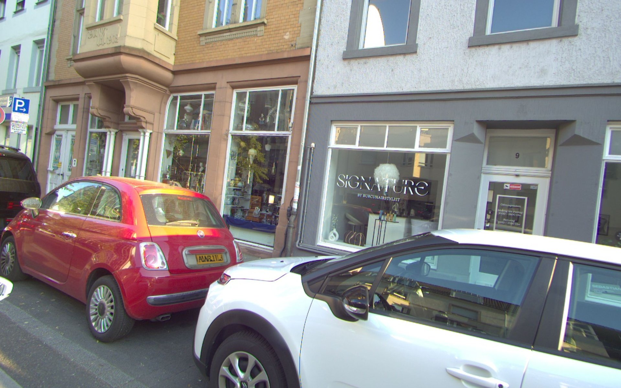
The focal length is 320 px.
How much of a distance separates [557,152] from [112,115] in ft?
36.3

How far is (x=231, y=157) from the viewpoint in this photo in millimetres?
8186

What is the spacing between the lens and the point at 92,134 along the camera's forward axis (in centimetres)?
1133

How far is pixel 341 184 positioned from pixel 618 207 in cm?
750

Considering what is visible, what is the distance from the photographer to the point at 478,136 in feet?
17.7

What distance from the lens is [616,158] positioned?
15.1ft

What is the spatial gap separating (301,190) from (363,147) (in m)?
1.55

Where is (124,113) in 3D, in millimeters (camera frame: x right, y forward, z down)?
(-5817, 9881, -2667)

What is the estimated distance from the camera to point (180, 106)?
9.11 m

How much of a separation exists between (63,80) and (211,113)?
24.4 feet

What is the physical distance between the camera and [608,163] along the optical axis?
15.1 feet

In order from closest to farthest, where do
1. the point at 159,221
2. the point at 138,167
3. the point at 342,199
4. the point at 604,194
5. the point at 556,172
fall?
1. the point at 159,221
2. the point at 604,194
3. the point at 556,172
4. the point at 342,199
5. the point at 138,167

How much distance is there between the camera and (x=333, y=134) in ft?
21.9

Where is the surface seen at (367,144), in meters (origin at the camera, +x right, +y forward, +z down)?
(1.11, 6.36, -1.11)

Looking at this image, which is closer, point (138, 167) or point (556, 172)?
point (556, 172)

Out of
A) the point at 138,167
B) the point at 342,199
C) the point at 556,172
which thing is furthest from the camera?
the point at 138,167

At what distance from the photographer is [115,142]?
9.77m

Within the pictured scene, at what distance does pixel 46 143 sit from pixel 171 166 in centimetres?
694

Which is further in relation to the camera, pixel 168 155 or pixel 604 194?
pixel 168 155

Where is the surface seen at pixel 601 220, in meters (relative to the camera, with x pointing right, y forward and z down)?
(4.20, 4.62, 0.25)

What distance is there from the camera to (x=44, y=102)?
12.4 m

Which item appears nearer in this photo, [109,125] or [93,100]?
[109,125]

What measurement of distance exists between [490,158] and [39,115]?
52.0 ft
